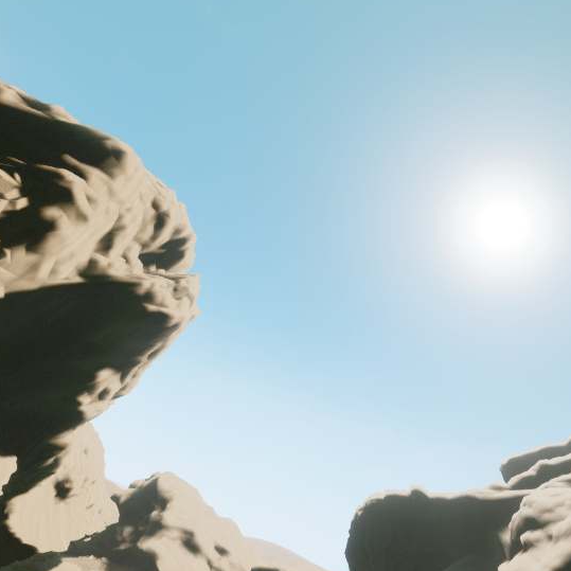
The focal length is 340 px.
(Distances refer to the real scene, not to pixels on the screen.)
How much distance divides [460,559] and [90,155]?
51.1 metres

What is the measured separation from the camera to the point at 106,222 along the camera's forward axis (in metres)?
26.8

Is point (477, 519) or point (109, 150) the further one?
point (477, 519)

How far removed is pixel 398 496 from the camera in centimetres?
4669

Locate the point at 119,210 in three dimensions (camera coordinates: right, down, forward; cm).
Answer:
(-1384, -620, 2807)

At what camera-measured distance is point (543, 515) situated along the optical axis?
30.8 metres

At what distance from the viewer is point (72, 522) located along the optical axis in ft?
117

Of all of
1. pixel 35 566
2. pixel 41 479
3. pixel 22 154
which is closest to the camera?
pixel 22 154

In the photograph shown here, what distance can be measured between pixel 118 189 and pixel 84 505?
37134mm

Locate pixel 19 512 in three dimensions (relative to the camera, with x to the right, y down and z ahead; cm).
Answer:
(-2532, 2158, 3130)

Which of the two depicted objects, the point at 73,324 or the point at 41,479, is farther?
the point at 41,479

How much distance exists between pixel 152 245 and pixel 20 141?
13754 mm

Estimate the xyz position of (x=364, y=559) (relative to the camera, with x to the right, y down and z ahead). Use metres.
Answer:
(10.81, 37.64, 45.69)

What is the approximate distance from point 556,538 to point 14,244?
4544 centimetres

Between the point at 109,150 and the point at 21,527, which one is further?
the point at 21,527

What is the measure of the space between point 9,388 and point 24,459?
28.4 ft

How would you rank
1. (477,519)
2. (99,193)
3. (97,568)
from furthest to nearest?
(97,568), (477,519), (99,193)

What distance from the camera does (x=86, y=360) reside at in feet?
102

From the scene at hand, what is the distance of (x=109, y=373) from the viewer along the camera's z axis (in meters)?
33.7

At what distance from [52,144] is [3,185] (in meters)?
5.59

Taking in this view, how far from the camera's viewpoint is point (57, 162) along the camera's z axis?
23.2 meters

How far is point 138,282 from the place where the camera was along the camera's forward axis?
3000 cm

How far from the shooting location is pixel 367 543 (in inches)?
1802
